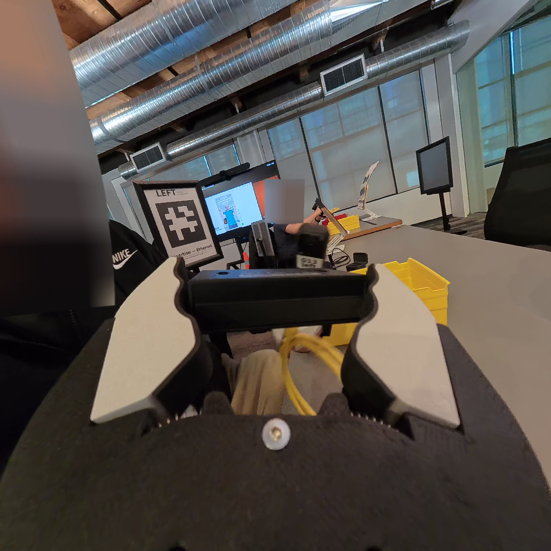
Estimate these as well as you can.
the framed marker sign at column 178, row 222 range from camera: 811 millimeters.
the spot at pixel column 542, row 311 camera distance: 428 millimeters.
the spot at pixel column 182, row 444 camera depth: 47 millimeters.
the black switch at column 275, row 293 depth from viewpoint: 103 millimeters.
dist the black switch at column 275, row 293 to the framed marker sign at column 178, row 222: 809 millimeters.
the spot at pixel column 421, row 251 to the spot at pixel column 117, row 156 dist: 5936 millimeters.
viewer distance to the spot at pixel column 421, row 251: 994 millimeters.
